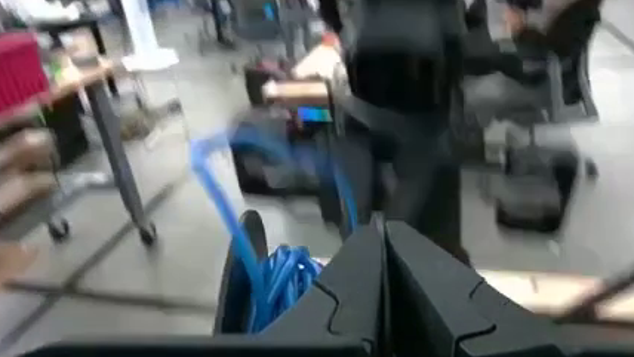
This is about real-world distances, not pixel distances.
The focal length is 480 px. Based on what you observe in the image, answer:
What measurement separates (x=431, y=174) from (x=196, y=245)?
2.422m

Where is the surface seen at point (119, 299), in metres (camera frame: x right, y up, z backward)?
(-0.888, -0.545, -2.210)

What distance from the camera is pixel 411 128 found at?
9.47 inches

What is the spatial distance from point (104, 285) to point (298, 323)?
251.5 cm

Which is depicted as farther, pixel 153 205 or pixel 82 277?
pixel 153 205

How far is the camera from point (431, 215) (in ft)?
0.759

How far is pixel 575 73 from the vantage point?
232.0cm

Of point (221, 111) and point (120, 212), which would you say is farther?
point (221, 111)

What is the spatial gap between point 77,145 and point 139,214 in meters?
1.273

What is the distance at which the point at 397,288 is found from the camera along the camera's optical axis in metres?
0.087

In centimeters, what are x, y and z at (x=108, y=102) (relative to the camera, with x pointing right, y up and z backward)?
(-91.6, 33.5, -213.5)

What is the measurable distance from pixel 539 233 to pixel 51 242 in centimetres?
293.2

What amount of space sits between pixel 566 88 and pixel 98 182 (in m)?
2.404

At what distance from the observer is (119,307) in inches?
85.65

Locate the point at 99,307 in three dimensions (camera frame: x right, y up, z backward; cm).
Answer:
(-96.7, -57.3, -219.4)

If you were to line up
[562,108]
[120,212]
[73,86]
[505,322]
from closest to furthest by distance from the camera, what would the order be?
[505,322] < [73,86] < [562,108] < [120,212]

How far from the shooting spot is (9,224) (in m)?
2.096

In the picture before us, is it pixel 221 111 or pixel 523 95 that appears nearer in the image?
pixel 523 95

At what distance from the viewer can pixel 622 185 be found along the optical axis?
2.510 m

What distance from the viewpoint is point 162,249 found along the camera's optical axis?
252.1 cm

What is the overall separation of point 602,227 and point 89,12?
3.778m

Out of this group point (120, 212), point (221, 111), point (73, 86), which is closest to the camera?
point (73, 86)

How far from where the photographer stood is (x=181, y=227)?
268.7 cm
